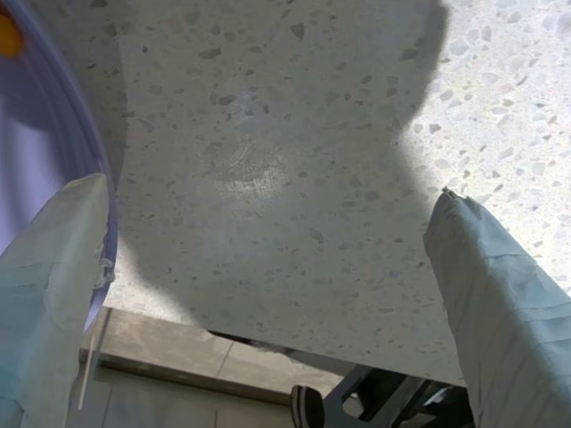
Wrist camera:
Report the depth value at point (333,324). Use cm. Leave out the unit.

21

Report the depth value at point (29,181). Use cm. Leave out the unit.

16

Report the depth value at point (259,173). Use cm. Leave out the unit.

17

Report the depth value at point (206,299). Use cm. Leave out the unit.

20

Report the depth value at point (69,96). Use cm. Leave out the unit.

14

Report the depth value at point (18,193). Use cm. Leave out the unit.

16

